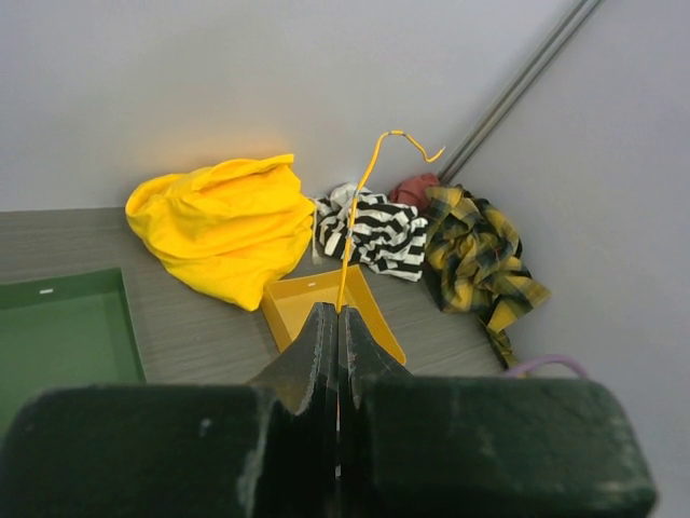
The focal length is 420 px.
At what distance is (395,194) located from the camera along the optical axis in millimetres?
990

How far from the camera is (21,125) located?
1.753ft

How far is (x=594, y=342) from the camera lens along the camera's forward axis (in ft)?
2.54

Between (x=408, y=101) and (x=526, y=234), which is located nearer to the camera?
(x=408, y=101)

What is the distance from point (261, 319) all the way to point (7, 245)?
0.38 metres

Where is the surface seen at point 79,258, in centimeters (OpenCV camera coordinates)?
(-40.7, -0.4, 64.0)

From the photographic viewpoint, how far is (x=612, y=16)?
2.272 ft

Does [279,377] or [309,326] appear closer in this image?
[279,377]

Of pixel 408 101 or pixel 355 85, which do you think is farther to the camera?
pixel 408 101

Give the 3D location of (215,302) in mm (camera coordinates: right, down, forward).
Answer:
(-214, 68, 691)

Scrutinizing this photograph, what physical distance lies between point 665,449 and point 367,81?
78.4 cm

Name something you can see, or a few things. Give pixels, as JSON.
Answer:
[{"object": "yellow cable", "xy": [352, 220]}]

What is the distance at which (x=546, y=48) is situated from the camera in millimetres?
767

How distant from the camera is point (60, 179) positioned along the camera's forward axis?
0.63 m

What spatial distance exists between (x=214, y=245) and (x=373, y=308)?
294 mm

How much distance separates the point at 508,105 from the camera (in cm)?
85.0

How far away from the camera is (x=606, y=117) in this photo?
0.72 m

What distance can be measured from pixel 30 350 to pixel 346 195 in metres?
0.59
